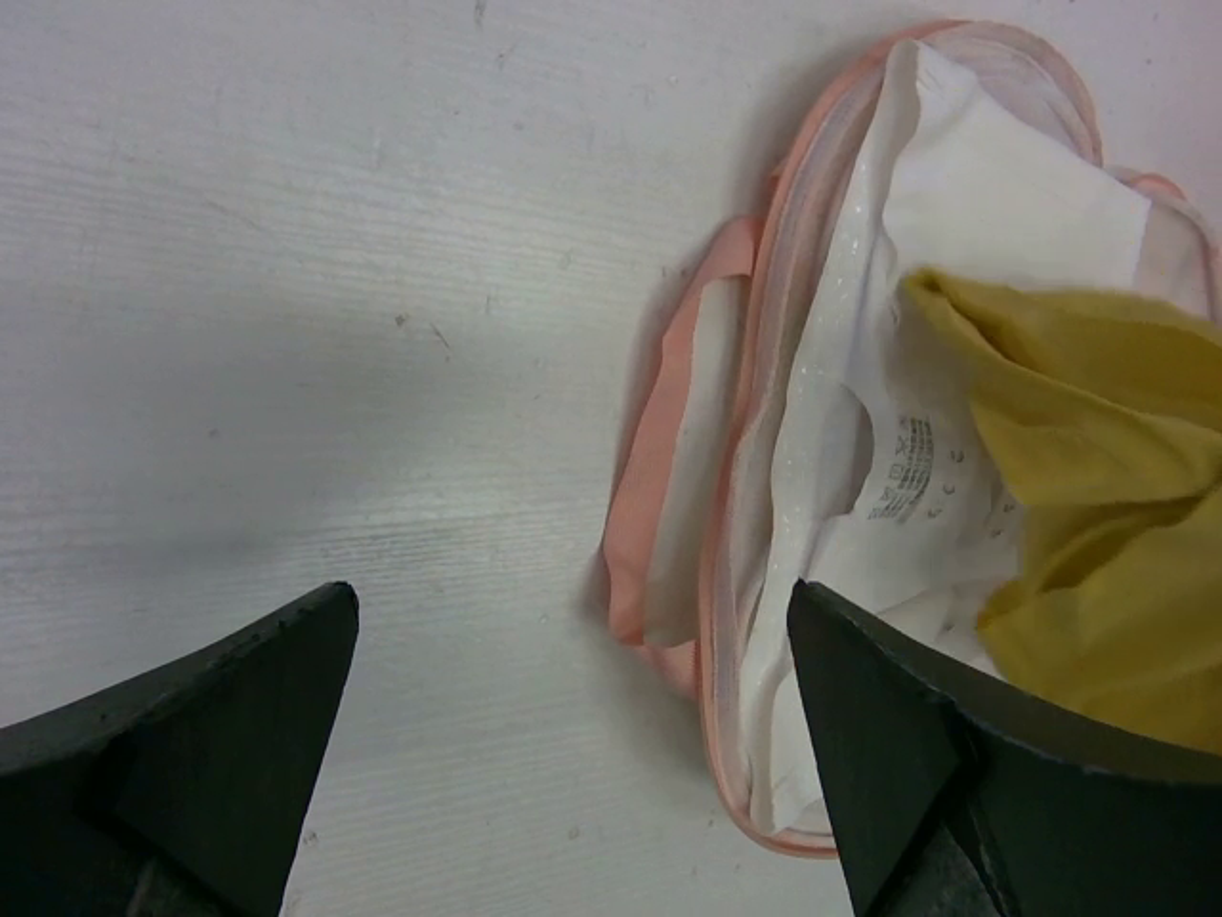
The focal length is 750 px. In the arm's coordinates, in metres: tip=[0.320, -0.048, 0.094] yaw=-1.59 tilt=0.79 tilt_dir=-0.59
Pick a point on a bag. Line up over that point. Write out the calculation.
Bag: at (690, 635)
Going straight down, the gripper lands at: (456, 495)
Gap right in the image ≈ 0.077 m
Gap up in the image ≈ -0.057 m
Image right, in the arm's axes = (cos(yaw), sin(yaw)) = (cos(-1.59), sin(-1.59)) = (-0.019, -1.000)
Image up, in the arm's axes = (-sin(yaw), cos(yaw)) = (1.000, -0.019)
Move = gap right × image right + gap up × image up = 0.077 × (-0.019, -1.000) + (-0.057) × (1.000, -0.019) = (-0.058, -0.076) m
Target = tip + move = (0.320, -0.048) + (-0.058, -0.076) = (0.262, -0.124) m
Length of the move = √((-0.058)² + (-0.076)²) = 0.096 m
Lined up before the move (within 0.02 m)? 0.096 ≥ 0.02, so no
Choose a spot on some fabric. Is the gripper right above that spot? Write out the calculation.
Fabric: at (1096, 405)
Going straight down, the gripper lands at: (456, 495)
Gap right in the image ≈ 0.181 m
Gap up in the image ≈ 0.026 m
Image right, in the arm's axes = (cos(yaw), sin(yaw)) = (cos(-1.59), sin(-1.59)) = (-0.019, -1.000)
Image up, in the arm's axes = (-sin(yaw), cos(yaw)) = (1.000, -0.019)
Move = gap right × image right + gap up × image up = 0.181 × (-0.019, -1.000) + 0.026 × (1.000, -0.019) = (0.023, -0.181) m
Target = tip + move = (0.320, -0.048) + (0.023, -0.181) = (0.343, -0.229) m
Length of the move = √(0.023² + (-0.181)²) = 0.182 m
Lined up (within 0.02 m)? 0.182 ≥ 0.02, so no
